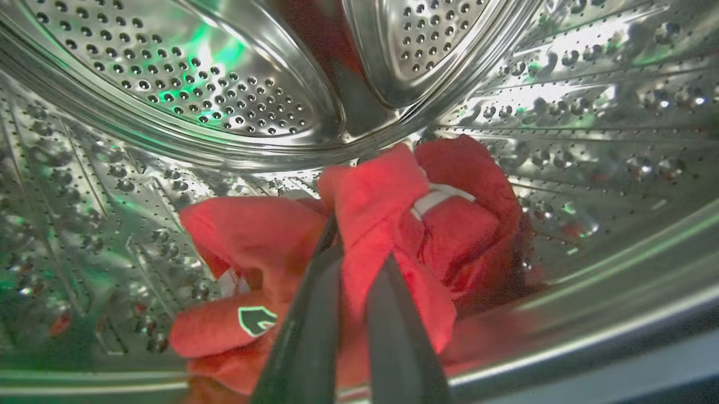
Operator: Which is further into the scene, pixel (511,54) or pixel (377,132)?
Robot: pixel (377,132)
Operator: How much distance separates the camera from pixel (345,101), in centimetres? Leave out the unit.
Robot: 34.8
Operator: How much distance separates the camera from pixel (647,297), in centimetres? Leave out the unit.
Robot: 10.2
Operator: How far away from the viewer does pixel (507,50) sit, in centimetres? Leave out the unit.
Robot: 30.7
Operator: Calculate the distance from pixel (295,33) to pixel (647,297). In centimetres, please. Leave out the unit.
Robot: 32.8
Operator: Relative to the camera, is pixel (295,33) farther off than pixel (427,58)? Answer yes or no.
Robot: No.
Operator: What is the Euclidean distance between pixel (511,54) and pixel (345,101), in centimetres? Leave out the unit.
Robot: 19.6
